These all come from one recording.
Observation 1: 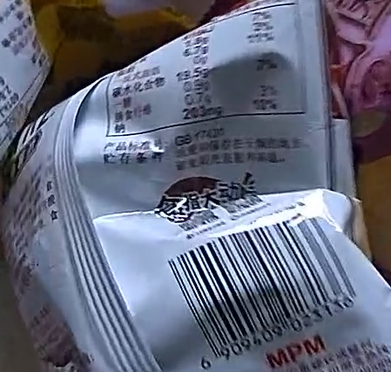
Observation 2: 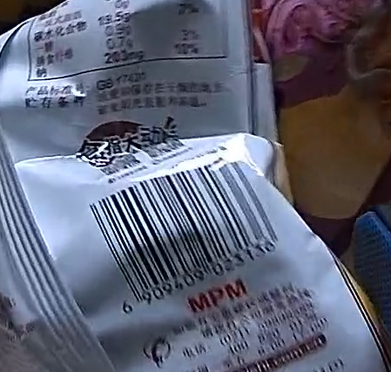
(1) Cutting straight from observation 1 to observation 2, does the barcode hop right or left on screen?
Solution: left
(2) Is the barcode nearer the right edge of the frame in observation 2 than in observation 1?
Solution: no
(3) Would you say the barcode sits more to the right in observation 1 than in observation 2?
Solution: yes
